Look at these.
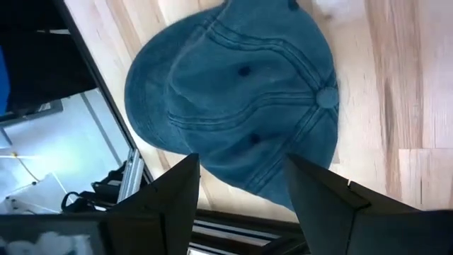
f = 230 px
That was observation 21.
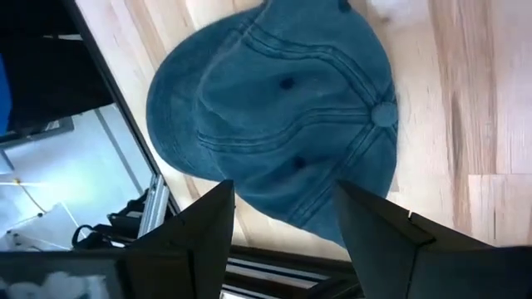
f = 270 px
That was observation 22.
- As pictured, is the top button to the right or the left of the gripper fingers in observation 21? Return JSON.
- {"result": "right"}
